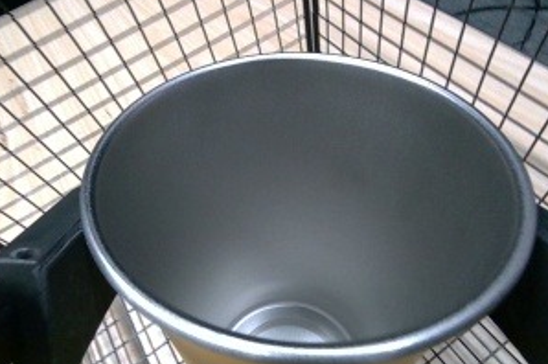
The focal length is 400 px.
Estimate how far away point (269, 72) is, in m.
0.098
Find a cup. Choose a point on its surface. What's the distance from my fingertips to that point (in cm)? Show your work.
Where the fingertips would meet: at (281, 190), depth ≈ 11.2 cm
Cup: at (302, 195), depth ≈ 12.5 cm
Forward = object depth - fingertip depth = 12.5 - 11.2 = 1.3 cm
Right of the fingertips ≈ 0.8 cm
Down from the fingertips ≈ 0.2 cm
Straight-line distance = √(forward² + right² + down²) = √(1.3² + 0.8² + 0.2²) = 1.5 cm
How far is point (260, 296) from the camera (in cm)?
14.4
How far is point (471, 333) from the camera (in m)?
0.182
